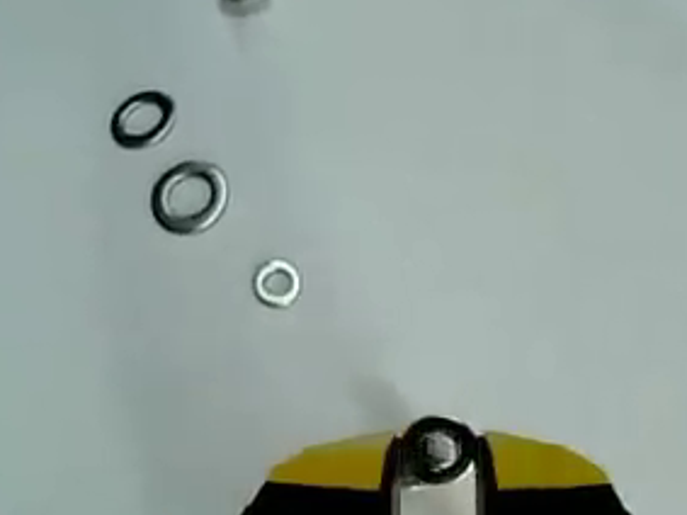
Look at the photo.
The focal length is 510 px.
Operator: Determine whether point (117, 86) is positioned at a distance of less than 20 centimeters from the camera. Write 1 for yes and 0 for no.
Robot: 0
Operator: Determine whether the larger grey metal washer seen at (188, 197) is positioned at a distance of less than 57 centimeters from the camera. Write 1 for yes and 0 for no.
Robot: 1
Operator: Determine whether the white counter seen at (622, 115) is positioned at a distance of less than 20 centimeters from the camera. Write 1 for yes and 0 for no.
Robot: 0
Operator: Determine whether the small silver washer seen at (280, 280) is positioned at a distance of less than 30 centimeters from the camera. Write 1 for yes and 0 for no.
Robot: 1
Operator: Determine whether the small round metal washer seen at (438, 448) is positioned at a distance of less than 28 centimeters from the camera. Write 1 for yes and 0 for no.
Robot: 1
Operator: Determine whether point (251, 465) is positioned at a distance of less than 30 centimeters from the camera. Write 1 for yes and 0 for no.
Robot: 1
